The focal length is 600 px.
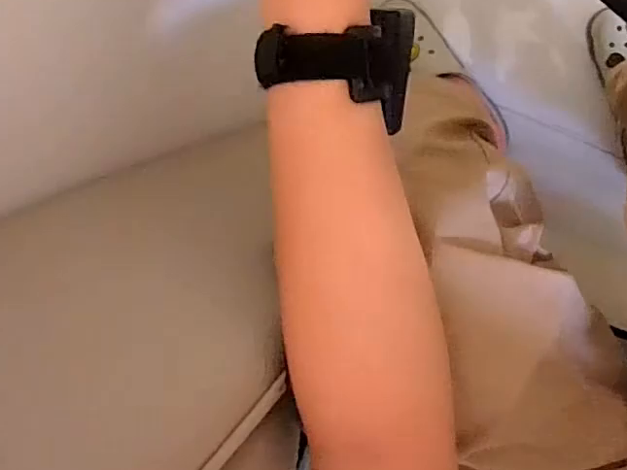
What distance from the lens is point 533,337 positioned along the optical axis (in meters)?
0.342

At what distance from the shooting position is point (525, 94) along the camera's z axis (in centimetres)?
125.6

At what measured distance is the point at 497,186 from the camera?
38.9 centimetres

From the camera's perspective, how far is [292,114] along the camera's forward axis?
27.0cm
